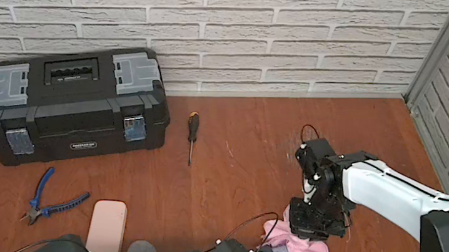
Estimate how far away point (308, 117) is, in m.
1.190
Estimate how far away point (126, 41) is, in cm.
114.3
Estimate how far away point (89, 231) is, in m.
0.943
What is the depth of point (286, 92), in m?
1.272
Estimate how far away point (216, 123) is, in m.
1.171
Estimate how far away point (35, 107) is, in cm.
95.5
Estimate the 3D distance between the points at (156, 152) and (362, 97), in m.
0.584
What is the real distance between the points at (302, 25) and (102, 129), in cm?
54.6
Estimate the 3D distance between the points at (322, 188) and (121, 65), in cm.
53.7
